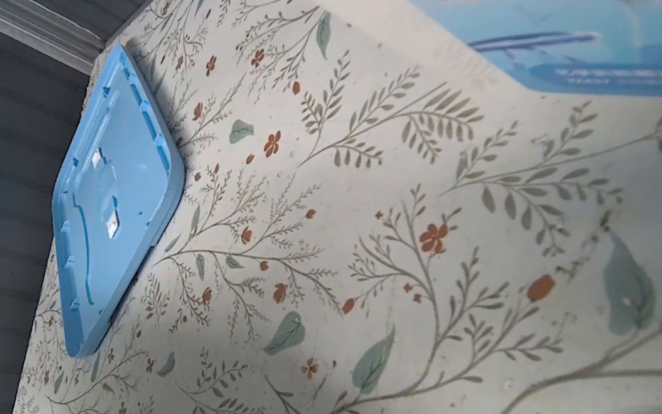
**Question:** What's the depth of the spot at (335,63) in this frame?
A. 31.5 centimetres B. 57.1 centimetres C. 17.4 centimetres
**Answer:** A. 31.5 centimetres

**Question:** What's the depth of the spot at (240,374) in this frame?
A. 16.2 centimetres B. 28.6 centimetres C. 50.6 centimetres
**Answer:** B. 28.6 centimetres

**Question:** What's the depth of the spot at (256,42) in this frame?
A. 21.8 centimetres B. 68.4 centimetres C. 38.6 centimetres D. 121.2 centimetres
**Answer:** C. 38.6 centimetres

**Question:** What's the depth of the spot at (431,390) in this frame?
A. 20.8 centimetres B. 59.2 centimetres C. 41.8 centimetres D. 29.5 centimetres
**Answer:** A. 20.8 centimetres

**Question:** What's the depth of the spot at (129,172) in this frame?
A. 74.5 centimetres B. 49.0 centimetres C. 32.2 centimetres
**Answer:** B. 49.0 centimetres

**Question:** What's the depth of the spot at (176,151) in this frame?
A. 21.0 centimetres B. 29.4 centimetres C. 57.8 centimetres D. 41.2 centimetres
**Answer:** D. 41.2 centimetres

